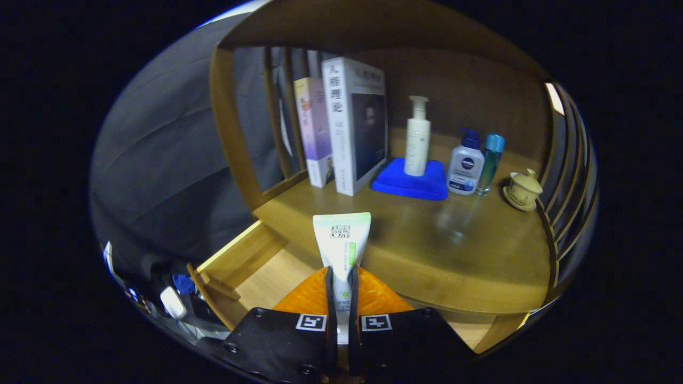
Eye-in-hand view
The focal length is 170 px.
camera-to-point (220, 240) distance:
27.8 inches.
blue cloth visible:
Yes.
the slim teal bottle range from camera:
8.7 inches.
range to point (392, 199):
11.4 inches.
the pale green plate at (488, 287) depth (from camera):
No pale green plate in view.
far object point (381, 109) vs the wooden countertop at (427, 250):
Point (381, 109).
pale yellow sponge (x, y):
Not in the image.
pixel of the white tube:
(341, 242)
